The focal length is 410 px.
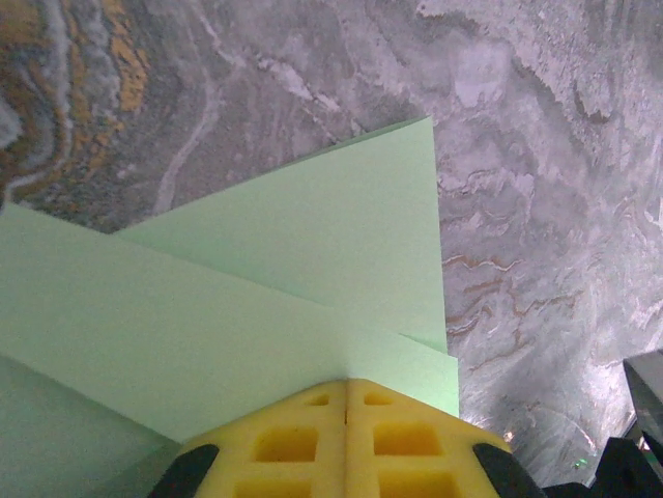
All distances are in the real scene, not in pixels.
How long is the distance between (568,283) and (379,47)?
5.66 inches

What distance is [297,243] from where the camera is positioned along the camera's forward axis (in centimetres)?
7.3

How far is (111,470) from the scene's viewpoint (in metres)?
0.06

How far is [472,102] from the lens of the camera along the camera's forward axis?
0.10 m

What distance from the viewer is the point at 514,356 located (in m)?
0.15

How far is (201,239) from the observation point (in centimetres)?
6.2

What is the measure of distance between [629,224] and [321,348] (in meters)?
0.21

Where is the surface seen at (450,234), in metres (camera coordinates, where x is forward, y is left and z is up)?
(0.107, -0.030, 0.004)

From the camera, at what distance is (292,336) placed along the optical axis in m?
0.08

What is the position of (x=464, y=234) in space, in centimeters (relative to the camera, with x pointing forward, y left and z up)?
(11.1, -3.5, 0.4)

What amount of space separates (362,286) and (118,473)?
53mm

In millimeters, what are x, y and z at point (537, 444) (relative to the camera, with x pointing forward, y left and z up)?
(200, -100, -97)

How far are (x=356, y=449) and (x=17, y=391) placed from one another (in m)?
0.05

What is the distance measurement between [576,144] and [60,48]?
0.15 meters

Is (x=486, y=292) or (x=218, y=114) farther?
(x=486, y=292)

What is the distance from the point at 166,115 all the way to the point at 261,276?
2.9 centimetres

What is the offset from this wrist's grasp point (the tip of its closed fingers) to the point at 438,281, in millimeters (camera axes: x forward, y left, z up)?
(14, -25, 27)

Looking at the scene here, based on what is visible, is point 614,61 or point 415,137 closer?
point 415,137

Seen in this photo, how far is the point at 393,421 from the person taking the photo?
71 millimetres

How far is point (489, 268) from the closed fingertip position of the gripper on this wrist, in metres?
0.06

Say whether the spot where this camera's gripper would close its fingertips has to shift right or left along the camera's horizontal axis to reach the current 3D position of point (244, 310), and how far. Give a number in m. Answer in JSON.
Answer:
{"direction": "left", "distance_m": 0.016}

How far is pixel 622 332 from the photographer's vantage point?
0.853ft

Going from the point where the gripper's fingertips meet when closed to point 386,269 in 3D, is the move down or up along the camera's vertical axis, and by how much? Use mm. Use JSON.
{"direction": "up", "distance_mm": 31}

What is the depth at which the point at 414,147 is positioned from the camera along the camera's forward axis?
0.283ft

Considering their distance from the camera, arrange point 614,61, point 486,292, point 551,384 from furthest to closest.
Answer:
point 551,384 > point 614,61 > point 486,292

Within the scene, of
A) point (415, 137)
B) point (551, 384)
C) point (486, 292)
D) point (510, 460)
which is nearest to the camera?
point (510, 460)

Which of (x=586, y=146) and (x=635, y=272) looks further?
(x=635, y=272)
